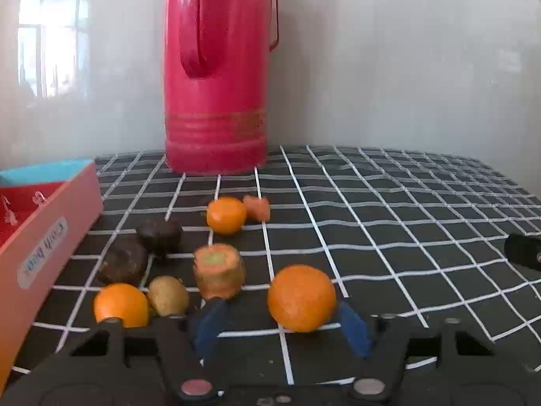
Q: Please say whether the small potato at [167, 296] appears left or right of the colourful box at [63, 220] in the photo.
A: right
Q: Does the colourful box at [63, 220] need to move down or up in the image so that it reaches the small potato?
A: down
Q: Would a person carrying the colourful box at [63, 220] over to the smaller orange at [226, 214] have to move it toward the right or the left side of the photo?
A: right
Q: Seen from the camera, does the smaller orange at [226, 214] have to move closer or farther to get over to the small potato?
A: closer
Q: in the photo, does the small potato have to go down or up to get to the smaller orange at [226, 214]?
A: up
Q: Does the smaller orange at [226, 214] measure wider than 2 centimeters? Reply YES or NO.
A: YES
